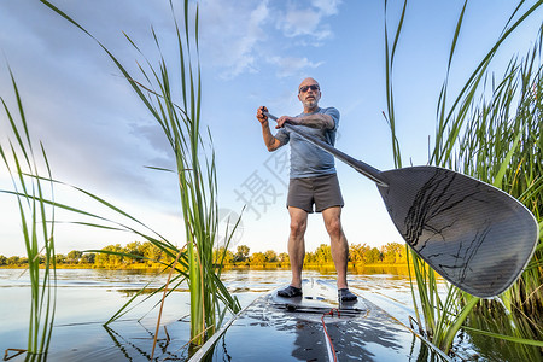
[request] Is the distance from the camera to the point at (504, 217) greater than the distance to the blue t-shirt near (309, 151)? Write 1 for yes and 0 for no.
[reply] 0
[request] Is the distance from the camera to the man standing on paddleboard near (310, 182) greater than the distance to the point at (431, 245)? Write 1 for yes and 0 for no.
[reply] 1
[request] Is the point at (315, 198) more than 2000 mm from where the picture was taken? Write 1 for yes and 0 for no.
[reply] 1
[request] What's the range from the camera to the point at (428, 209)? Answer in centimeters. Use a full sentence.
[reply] The range from the camera to the point at (428, 209) is 127.2 cm.
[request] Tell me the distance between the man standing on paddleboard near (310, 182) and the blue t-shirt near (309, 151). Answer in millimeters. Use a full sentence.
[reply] Going straight from the man standing on paddleboard near (310, 182) to the blue t-shirt near (309, 151) covers 252 mm.
